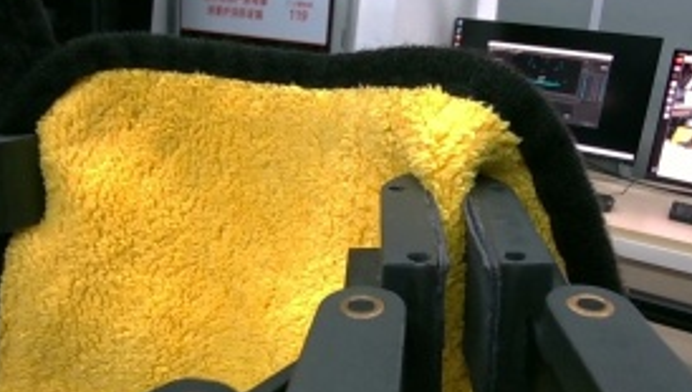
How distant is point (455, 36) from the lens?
1712 mm

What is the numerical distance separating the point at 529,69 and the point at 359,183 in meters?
1.641

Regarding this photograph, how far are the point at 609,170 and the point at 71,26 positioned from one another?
1.544 metres

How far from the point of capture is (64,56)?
152 mm

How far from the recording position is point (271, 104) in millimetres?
142

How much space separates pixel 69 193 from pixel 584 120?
162.8cm

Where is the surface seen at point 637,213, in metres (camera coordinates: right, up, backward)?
(0.724, -0.045, -1.302)

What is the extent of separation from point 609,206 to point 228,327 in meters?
1.345

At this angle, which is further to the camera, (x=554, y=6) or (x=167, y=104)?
(x=554, y=6)

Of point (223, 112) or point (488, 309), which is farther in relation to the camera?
point (223, 112)

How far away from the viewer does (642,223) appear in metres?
1.239

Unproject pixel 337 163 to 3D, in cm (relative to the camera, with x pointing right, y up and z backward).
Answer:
(-0.2, 0.8, -12.7)

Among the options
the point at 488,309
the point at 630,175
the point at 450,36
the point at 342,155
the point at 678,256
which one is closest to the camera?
the point at 488,309

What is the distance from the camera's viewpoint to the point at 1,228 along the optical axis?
14.3cm

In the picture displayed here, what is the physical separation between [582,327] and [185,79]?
125 mm

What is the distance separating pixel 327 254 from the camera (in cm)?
13.4

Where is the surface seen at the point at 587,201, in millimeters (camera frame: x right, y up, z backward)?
(49, -1, -106)

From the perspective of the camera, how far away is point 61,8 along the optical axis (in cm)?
144.1

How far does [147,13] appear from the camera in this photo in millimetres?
1454

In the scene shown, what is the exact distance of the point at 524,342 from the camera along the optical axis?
0.076 m

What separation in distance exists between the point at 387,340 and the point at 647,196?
1.612 meters

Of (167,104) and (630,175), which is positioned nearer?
(167,104)

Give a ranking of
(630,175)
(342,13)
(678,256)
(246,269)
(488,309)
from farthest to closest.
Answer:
(630,175), (342,13), (678,256), (246,269), (488,309)
